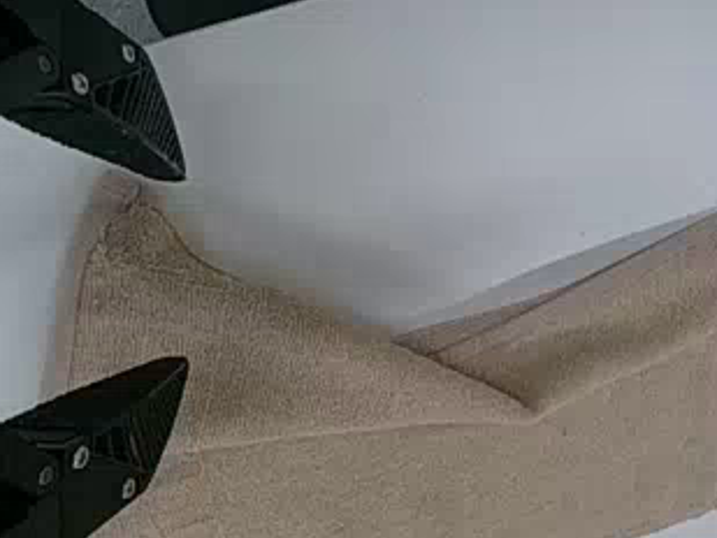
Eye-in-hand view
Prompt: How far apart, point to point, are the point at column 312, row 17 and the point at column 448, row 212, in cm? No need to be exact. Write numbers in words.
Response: Eleven centimetres

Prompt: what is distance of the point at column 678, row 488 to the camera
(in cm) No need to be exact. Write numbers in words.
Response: Thirty-five centimetres

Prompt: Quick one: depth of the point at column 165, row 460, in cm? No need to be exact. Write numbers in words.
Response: Twenty-five centimetres

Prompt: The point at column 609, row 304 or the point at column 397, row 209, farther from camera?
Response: The point at column 609, row 304

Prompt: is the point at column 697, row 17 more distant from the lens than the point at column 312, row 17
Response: Yes

